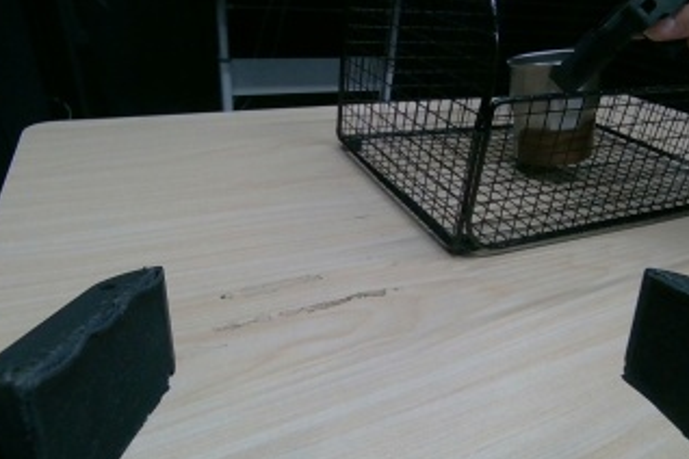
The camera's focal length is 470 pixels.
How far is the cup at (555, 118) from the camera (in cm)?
42.1
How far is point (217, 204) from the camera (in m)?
0.337
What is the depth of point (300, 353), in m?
0.219
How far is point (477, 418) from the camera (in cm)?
19.5
